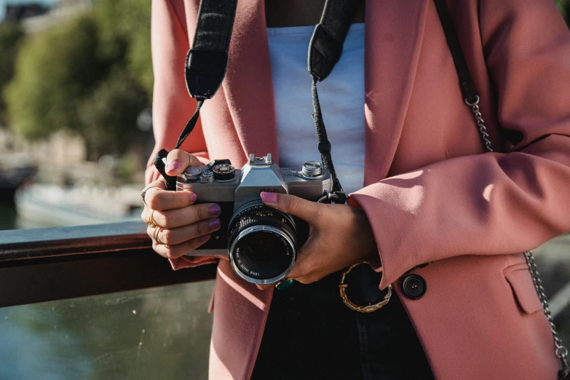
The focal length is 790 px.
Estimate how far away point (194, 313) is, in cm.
105.6
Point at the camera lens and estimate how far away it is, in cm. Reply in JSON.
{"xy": [262, 243], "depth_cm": 73.3}
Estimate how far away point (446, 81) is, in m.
0.761
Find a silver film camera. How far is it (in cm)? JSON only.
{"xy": [250, 218], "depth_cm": 70.8}
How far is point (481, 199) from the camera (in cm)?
71.7
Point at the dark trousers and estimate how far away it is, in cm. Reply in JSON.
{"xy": [336, 339], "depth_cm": 76.5}
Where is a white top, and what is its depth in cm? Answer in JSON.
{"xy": [330, 99], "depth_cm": 79.8}
